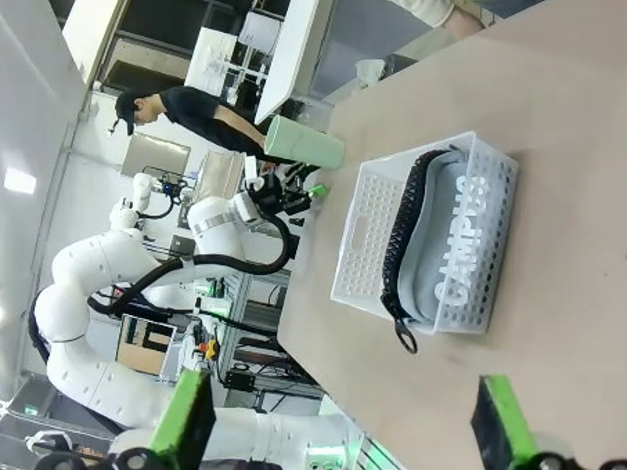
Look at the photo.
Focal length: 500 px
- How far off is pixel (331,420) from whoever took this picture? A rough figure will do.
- ~103 cm
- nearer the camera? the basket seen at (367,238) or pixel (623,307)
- Pixel (623,307)
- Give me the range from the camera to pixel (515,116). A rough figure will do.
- ~54 cm
